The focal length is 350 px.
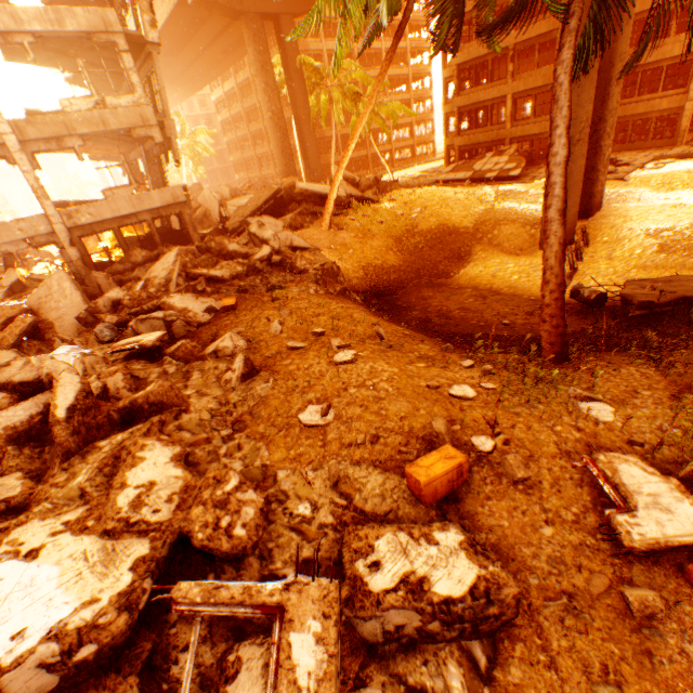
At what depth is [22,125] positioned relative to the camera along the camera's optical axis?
12180 mm

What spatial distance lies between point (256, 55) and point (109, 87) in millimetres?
13785

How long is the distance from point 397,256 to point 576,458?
14.0m

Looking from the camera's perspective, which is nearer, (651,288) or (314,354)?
(314,354)

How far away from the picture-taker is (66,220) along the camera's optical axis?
44.7ft

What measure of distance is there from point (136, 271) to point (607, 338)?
54.9 feet

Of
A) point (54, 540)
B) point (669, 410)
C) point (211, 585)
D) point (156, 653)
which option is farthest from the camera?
point (669, 410)

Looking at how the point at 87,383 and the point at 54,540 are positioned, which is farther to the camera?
the point at 87,383

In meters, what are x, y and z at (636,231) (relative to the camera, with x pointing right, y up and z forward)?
(12.73, 5.07, 15.23)

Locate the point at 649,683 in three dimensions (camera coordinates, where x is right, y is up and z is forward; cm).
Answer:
(250, -279, 287)

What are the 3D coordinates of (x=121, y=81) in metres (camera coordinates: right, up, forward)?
(-11.65, 13.73, 17.97)

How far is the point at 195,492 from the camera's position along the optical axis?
4383mm

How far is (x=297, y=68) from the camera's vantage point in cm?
2961

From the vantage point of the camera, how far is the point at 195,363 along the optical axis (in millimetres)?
7539

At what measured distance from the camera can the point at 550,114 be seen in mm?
6457

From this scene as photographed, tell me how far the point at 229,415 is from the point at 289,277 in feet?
24.6

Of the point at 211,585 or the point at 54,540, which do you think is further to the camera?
the point at 54,540

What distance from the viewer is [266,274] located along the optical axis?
1198 cm

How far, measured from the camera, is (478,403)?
18.4 feet

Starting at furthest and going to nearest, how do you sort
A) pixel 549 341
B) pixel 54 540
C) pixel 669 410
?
1. pixel 549 341
2. pixel 669 410
3. pixel 54 540

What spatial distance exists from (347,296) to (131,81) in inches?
487

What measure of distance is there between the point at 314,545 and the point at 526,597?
7.44 ft

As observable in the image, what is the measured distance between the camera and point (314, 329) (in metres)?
8.20
